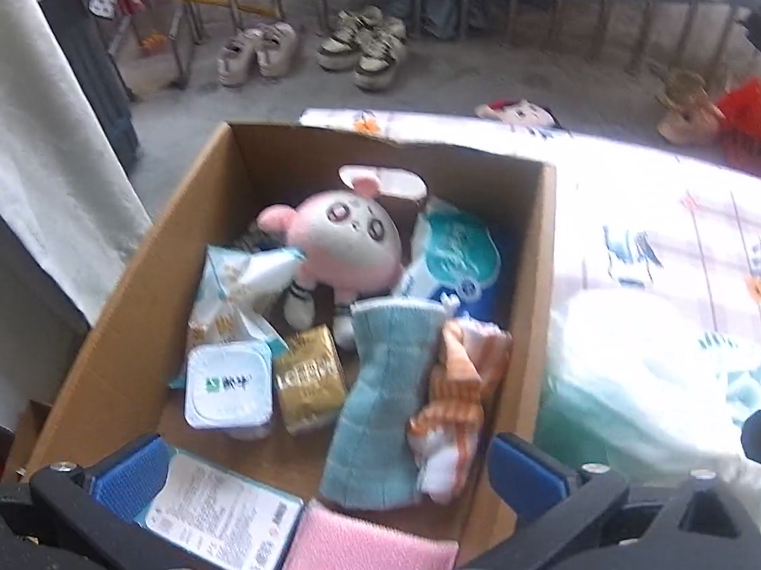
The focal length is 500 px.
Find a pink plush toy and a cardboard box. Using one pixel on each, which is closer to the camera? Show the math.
Pink plush toy: at (347, 239), depth ~ 38.0 cm
Cardboard box: at (114, 398), depth ~ 34.0 cm
Compare the depths: 34.0 < 38.0
Answer: cardboard box
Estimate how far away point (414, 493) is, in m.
0.330
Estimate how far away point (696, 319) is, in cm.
37.7
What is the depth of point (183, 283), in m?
0.399
